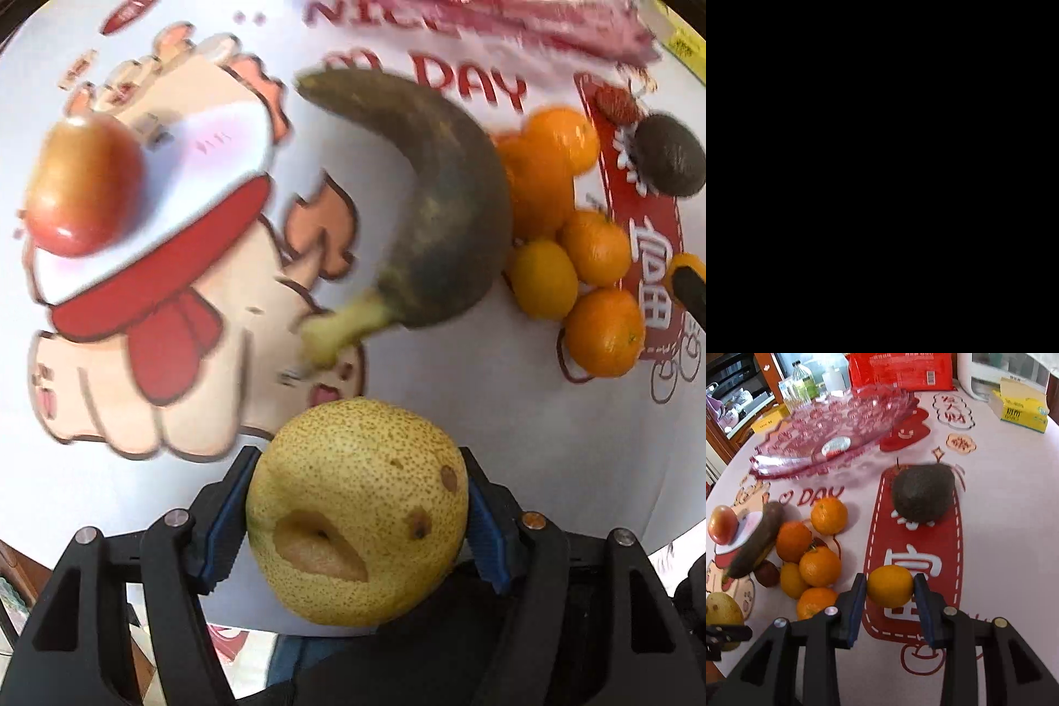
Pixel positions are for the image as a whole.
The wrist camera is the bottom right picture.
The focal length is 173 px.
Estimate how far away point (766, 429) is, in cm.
44.4
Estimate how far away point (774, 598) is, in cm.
16.3
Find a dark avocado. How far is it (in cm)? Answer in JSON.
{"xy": [922, 492], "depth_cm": 13.9}
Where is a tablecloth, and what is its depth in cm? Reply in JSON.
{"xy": [1016, 536], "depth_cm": 15.8}
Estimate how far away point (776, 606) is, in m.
0.158
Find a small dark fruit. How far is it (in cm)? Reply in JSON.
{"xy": [766, 572], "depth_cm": 15.1}
